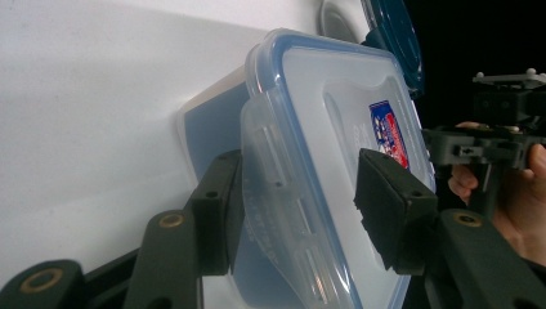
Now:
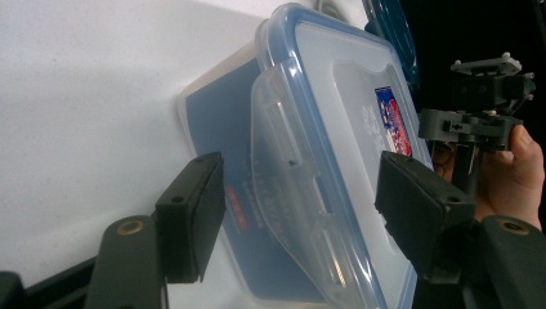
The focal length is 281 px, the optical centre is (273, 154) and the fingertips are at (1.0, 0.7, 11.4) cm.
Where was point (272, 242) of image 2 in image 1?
[262, 256]
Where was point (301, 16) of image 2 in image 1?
[291, 41]
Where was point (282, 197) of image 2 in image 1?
[270, 215]
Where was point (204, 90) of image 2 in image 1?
[200, 108]
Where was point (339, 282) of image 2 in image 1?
[321, 299]
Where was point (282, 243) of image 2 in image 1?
[270, 259]
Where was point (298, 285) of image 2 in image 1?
[285, 297]
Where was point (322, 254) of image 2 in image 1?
[306, 272]
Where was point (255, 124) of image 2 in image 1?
[245, 146]
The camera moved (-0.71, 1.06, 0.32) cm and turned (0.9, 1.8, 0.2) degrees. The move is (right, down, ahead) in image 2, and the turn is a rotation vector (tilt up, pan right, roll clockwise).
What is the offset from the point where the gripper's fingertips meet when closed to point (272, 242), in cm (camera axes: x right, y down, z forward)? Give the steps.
Match in image 1: (262, 256)
Lens distortion: small
Corrected for the turn = (262, 256) rotated by (-0.9, -1.8, -0.2) degrees = (253, 261)
Disparity in x = 253 - 272 = -19 px
Pixels from centre = 253 - 273 = -20 px
Depth = (focal length * move right - pixels from centre * move ahead) / disparity = (281 * (-0.71) - (-20) * 0.32) / (-19) = (-199.51 - (-6.4)) / (-19) = -193.11 / (-19) = 10.2 cm
Right of the camera = (x - centre x) * depth / focal length = (272 - 273) * 10.2 / 281 = 0.0 cm
Down from the camera = (y - centre y) * depth / focal length = (242 - 154) * 10.2 / 281 = 3.2 cm
From the fingertips = (right, down, depth) - fingertips = (0.0, 3.2, 10.2) - (1.0, 0.7, 11.4) = (-1.0, 2.5, -1.2) cm
Would closing now pinch that exact spot? no
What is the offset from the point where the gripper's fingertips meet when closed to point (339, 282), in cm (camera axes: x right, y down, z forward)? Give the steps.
Match in image 1: (321, 299)
Lens distortion: small
Corrected for the turn = (321, 299) rotated by (-0.9, -1.8, -0.2) degrees = (313, 304)
Disparity in x = 313 - 339 = -26 px
Pixels from centre = 313 - 273 = 40 px
Depth = (focal length * move right - pixels from centre * move ahead) / disparity = (281 * (-0.71) - 40 * 0.32) / (-26) = (-199.51 - 12.8) / (-26) = -212.31 / (-26) = 8.2 cm
Right of the camera = (x - centre x) * depth / focal length = (339 - 273) * 8.2 / 281 = 1.9 cm
Down from the camera = (y - centre y) * depth / focal length = (282 - 154) * 8.2 / 281 = 3.7 cm
From the fingertips = (right, down, depth) - fingertips = (1.9, 3.7, 8.2) - (1.0, 0.7, 11.4) = (0.9, 3.0, -3.2) cm
Would closing now pinch that exact spot? no
